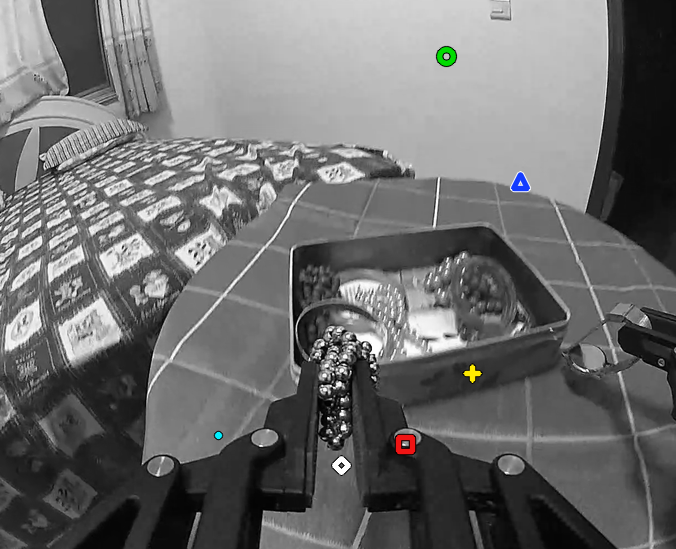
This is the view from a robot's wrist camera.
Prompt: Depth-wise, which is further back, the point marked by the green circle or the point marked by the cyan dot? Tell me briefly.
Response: Farther: the point marked by the green circle

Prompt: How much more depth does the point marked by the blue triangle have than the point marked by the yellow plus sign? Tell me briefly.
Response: About 1083 mm further away.

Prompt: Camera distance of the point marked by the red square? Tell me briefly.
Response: 71 mm.

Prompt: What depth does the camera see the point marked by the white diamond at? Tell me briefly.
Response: The camera is 181 mm from the point marked by the white diamond.

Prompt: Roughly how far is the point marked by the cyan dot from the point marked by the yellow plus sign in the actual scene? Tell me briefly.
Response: Around 173 mm.

